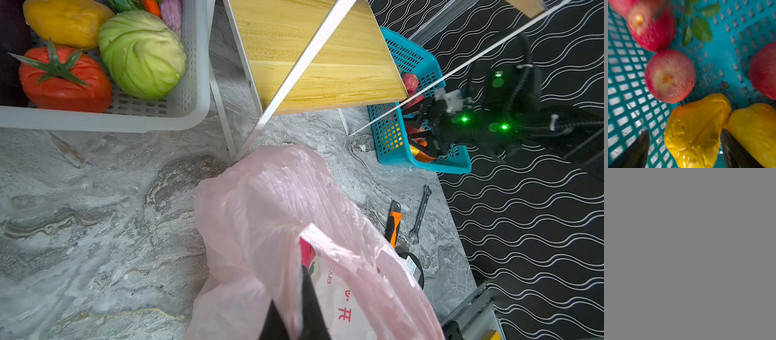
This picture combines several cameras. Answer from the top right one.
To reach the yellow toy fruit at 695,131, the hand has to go right.
